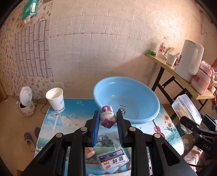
Q1. the depth at the smooth light-blue plastic basin seen at (127, 97) (cm)? Just the number.
A1. 40.5

Q2. Depth reading at the surface at (158, 123) (cm)? Just the number.
A2. 31.2

Q3. How far does the camera sit from the white paper cup seen at (56, 99) (cm)? Just the number.
A3. 25.1

Q4. Taking depth into account, what's the distance between the small rounded Hello Kitty bottle seen at (107, 117) and the smooth light-blue plastic basin seen at (127, 97) (cm)? Just the number.
A4. 31.4

Q5. Camera-to-surface at (115, 84) range (cm)? Just the number.
A5. 38.9

Q6. Work out how far the table seen at (70, 121) is from the camera's viewpoint. In cm, please. Just the number.
A6. 27.5

Q7. For this image, determine the depth of the surface at (86, 77). In cm, please. Just the number.
A7. 76.9

Q8. what's the real distance the white paper cup seen at (56, 99) to the table seen at (70, 121)
In cm, please. Just the number.
A8. 9.8

